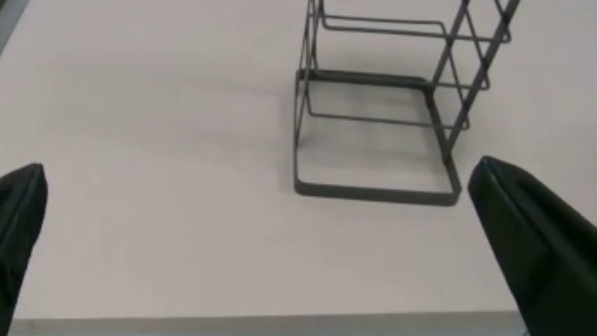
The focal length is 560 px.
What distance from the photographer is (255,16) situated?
0.572m

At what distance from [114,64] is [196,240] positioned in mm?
220

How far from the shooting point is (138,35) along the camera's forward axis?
1.713 feet

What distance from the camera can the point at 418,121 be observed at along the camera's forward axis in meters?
0.458

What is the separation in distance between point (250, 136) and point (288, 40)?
15.7 cm

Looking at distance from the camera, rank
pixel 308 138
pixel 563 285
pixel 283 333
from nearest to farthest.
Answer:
pixel 563 285
pixel 283 333
pixel 308 138

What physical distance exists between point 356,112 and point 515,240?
0.346m

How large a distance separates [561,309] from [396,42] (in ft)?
1.586

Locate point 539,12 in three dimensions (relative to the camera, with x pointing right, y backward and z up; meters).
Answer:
(0.254, -0.648, 0.163)

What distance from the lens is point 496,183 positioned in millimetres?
124

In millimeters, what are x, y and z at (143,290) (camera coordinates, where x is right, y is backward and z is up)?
(-86, -301, -68)

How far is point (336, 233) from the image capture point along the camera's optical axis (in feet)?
1.162

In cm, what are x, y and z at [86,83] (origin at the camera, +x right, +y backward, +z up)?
(-17.5, -45.1, 7.0)

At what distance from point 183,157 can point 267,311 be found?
14.2 centimetres

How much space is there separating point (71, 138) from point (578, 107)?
0.413 meters

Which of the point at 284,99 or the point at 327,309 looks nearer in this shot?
the point at 327,309

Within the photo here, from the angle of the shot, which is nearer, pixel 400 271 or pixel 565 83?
pixel 400 271

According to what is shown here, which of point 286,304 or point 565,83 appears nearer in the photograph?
point 286,304

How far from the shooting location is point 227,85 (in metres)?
0.470

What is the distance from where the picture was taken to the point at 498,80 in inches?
20.61

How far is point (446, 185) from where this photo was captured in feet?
1.323

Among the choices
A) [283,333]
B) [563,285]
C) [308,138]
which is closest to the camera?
[563,285]

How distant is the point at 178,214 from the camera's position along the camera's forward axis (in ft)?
1.147
